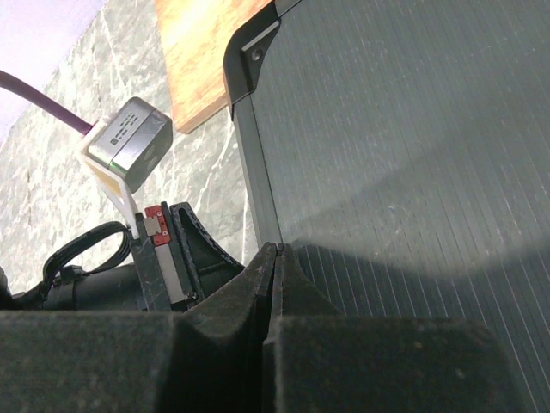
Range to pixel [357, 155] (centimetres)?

13.8

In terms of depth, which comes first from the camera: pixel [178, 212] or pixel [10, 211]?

pixel [178, 212]

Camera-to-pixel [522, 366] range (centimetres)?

9.8

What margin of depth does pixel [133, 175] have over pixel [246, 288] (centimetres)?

10.6

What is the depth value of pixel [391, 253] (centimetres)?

12.5

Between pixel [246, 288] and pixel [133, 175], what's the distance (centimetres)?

13.1

